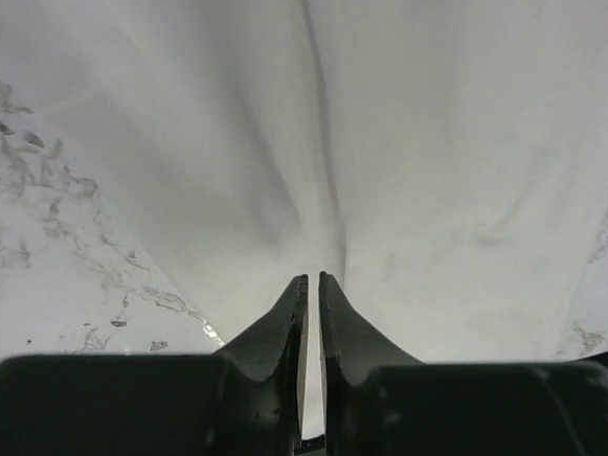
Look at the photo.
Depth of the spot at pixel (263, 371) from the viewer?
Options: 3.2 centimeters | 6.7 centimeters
6.7 centimeters
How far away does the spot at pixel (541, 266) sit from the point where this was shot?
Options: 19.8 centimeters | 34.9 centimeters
19.8 centimeters
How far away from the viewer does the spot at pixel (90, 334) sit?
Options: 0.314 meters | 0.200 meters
0.200 meters
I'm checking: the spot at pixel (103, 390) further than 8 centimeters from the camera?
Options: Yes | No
No
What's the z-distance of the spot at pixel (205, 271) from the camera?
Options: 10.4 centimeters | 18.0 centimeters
18.0 centimeters
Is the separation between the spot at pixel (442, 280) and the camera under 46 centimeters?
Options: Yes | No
Yes
